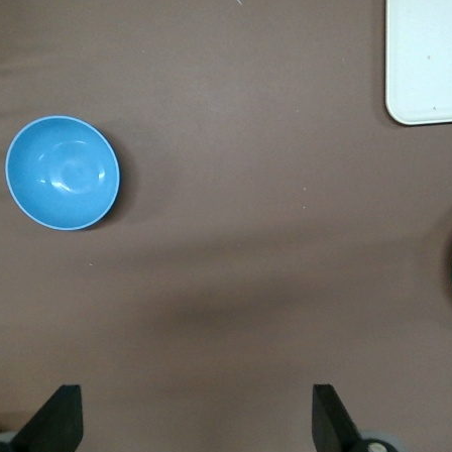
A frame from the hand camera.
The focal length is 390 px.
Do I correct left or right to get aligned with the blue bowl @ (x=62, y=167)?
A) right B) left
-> B
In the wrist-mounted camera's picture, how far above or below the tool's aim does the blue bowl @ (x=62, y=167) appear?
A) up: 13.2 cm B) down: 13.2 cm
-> A
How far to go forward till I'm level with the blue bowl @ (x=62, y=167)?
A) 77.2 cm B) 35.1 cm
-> B
